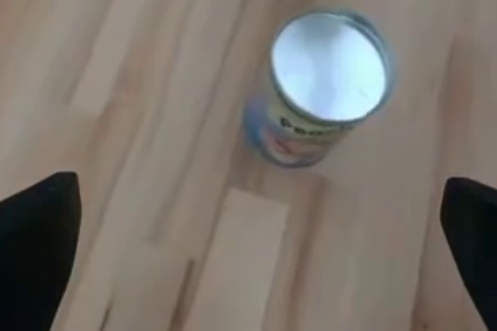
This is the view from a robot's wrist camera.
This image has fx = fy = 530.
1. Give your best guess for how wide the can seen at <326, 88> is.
6.1cm
